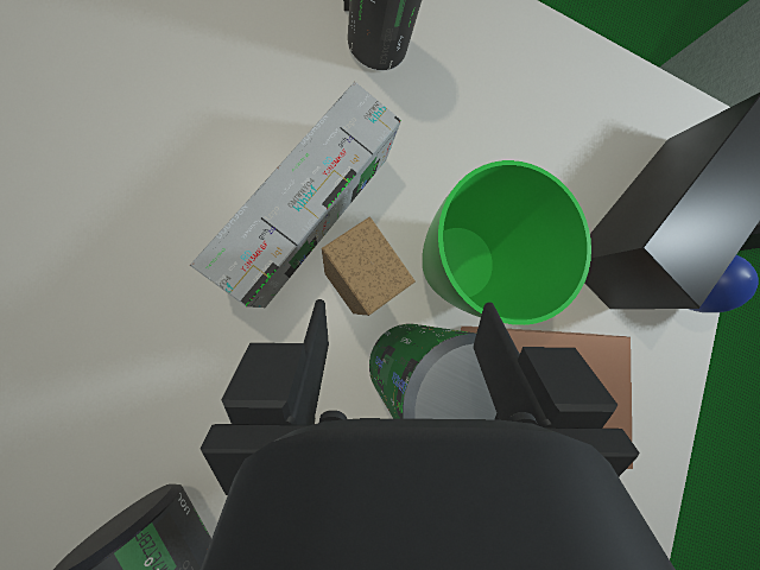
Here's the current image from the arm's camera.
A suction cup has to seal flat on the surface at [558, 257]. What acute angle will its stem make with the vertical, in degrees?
83
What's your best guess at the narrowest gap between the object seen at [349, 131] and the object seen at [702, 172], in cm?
19.0
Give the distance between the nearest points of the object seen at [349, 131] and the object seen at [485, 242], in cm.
5.7
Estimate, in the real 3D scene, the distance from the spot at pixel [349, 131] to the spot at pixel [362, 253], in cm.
10.2
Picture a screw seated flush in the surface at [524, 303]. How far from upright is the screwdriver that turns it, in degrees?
80
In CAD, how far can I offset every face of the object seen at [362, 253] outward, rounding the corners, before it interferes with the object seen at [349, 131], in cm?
1.9
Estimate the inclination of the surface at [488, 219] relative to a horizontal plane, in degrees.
75
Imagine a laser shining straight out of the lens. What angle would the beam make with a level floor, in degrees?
79
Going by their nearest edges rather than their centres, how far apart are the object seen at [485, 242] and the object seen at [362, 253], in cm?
2.3
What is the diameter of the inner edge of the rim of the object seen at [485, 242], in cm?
9.4
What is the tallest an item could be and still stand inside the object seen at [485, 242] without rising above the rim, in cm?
8.3
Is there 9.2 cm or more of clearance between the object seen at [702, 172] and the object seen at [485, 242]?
No.
